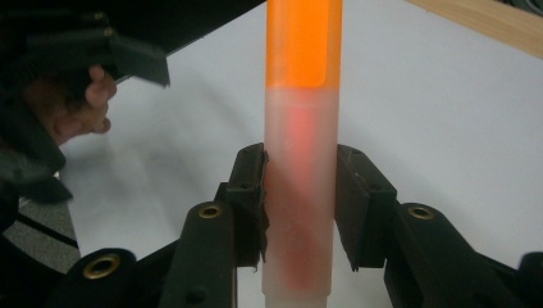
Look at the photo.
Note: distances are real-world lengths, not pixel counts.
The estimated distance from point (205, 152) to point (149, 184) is 2.7 inches.
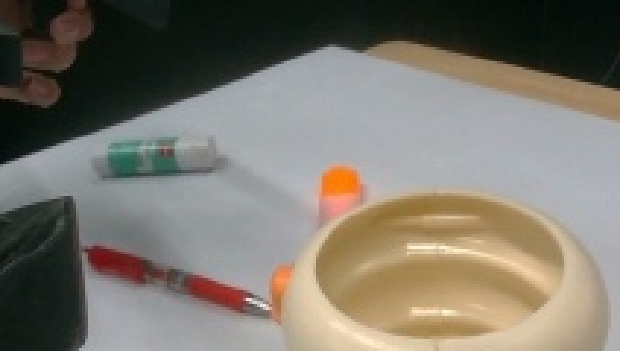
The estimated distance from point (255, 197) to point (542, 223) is 10.6 inches.
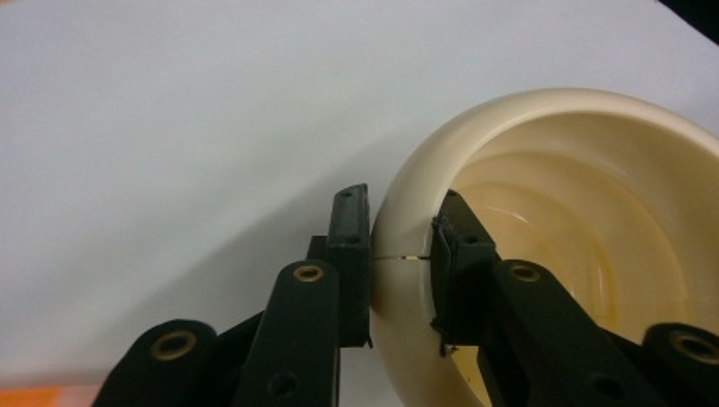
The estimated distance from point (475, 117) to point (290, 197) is 5.1 inches.
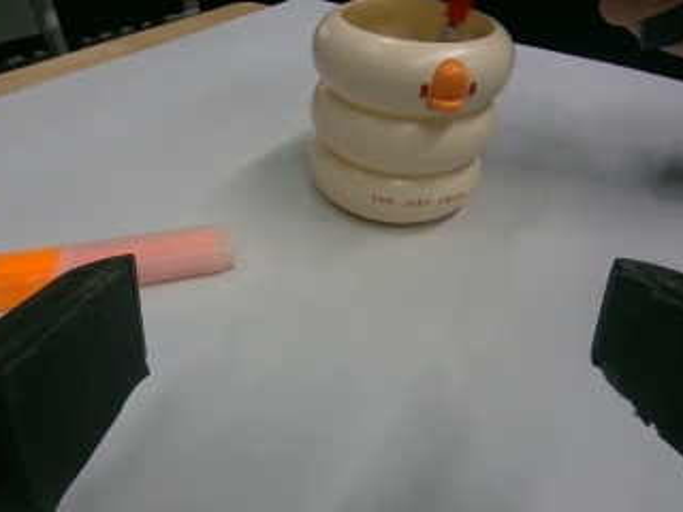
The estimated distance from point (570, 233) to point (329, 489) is 8.0 inches.
